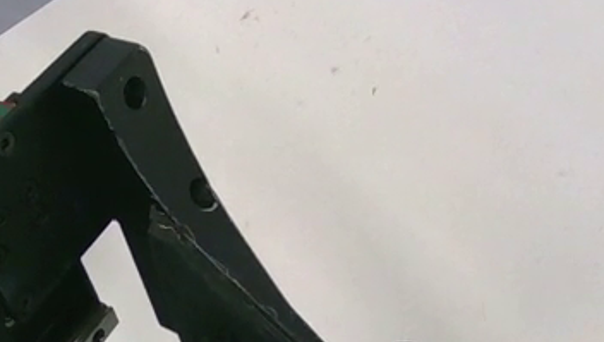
> Camera distance of pixel (x=465, y=265)? Round it.
43 centimeters
> Distance of pixel (x=520, y=160) from the lens? Round it.
47 centimeters
> What's the depth of pixel (x=177, y=171) in this frame? Round it.
18 centimeters
> Looking at this photo, what's the depth of pixel (x=268, y=42)? Round it.
58 centimeters
> Does pixel (x=544, y=246) appear deeper in the image than pixel (x=222, y=12)?
no
> Straight-line distance, pixel (x=268, y=42) to pixel (x=81, y=172)? Round it.
41 centimeters
> Give me the range from the camera to pixel (x=81, y=172). Round it.
18 centimeters
